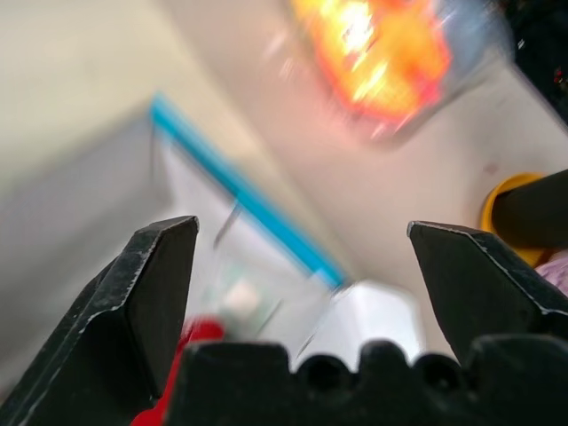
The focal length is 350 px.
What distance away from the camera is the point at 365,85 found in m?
0.289

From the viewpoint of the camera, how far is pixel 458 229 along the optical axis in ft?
0.264

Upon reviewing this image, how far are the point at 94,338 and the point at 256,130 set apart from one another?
0.239 m

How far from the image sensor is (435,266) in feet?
0.295

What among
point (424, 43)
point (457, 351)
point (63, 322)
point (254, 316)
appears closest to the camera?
point (63, 322)

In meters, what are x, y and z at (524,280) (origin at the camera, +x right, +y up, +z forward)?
(0.044, -0.012, 0.063)

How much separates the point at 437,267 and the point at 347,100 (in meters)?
0.239

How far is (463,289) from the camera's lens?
0.076 metres

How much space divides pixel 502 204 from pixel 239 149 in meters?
0.255

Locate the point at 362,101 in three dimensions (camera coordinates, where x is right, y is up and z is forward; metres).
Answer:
(0.068, 0.091, 0.292)

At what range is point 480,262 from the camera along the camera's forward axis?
0.070 meters

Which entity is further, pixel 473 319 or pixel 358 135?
pixel 358 135

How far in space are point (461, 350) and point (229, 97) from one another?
0.824 feet

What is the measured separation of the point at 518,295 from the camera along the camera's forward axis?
2.40 inches

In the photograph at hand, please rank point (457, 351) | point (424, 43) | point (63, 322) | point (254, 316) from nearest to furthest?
point (63, 322) → point (457, 351) → point (254, 316) → point (424, 43)

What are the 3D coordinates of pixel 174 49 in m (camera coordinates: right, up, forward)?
(-0.085, 0.130, 0.279)

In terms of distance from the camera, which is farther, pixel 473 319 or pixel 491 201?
pixel 491 201

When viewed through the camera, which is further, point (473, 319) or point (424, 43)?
point (424, 43)

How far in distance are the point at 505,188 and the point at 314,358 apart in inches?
14.54

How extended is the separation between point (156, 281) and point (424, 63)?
12.47 inches

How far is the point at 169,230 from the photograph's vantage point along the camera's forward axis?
7.9 centimetres

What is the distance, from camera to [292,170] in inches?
10.90

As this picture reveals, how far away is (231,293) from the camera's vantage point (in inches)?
8.53
